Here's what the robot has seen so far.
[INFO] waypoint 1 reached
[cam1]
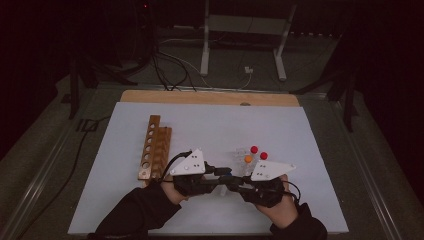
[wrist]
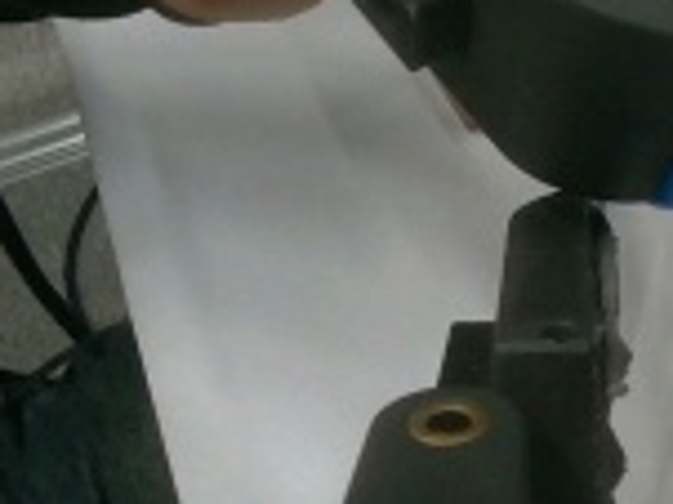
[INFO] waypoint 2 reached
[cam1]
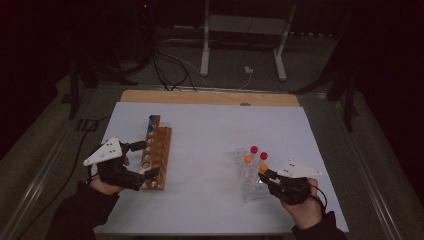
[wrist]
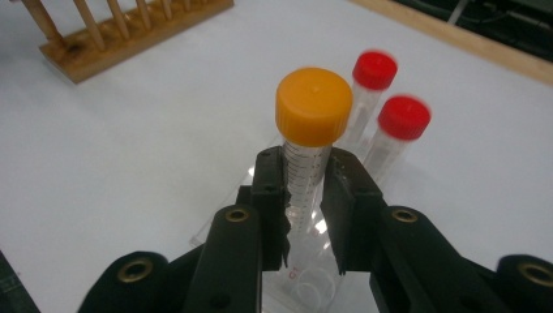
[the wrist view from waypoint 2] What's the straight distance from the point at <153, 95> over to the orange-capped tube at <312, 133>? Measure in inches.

11

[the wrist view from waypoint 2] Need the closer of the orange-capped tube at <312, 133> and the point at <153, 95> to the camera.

orange-capped tube at <312, 133>

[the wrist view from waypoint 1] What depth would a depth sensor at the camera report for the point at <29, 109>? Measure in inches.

58

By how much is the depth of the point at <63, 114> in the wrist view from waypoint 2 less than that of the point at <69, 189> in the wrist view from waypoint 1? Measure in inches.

44

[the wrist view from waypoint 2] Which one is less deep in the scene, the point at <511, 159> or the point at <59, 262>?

point at <59, 262>

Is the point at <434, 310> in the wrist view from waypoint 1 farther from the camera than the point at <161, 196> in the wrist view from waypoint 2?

Yes.

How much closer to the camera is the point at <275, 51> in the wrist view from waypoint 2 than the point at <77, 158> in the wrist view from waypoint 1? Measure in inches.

42

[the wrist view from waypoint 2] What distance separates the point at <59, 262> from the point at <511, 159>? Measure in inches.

16

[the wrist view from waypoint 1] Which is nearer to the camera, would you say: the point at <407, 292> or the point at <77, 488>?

point at <407, 292>

